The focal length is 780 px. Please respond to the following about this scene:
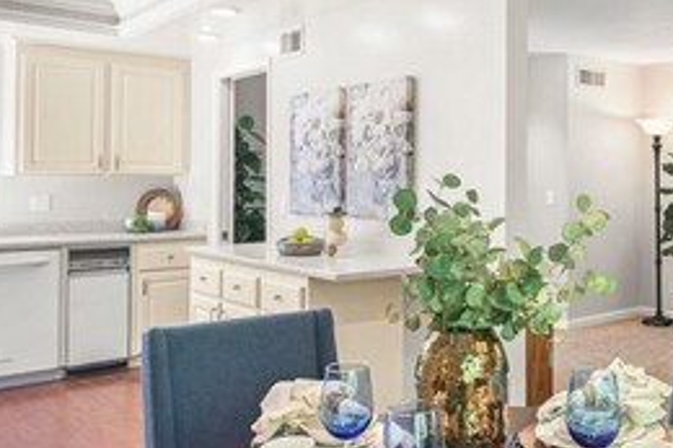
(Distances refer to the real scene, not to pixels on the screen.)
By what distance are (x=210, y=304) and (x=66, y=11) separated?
82.4 inches

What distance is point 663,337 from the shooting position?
6.07 meters

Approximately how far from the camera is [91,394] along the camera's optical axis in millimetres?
5286

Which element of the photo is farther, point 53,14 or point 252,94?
point 252,94

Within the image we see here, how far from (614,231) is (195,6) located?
4234 mm

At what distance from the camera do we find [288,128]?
5089mm

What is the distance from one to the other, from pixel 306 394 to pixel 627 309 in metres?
6.05

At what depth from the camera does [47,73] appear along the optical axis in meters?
5.82

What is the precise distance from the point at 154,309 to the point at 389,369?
8.69 feet

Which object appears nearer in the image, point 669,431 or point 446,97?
point 669,431

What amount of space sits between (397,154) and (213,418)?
2.22 meters

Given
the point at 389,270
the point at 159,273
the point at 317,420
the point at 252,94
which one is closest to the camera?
the point at 317,420

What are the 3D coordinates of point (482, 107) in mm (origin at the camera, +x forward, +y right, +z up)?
(3363, 647, 514)

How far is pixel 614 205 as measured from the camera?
6879 millimetres

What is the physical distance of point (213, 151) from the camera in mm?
6035

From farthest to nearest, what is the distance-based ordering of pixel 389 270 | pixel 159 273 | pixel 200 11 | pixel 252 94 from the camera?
pixel 252 94, pixel 159 273, pixel 200 11, pixel 389 270

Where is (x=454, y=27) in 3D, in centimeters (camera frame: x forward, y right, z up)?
(353, 55, 91)

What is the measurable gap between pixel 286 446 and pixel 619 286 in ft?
19.3

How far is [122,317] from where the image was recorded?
582 cm

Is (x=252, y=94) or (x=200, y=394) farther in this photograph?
(x=252, y=94)

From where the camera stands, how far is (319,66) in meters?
4.74

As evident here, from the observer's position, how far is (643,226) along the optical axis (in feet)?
23.0

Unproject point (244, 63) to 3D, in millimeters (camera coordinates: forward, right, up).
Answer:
(5616, -589, 1117)
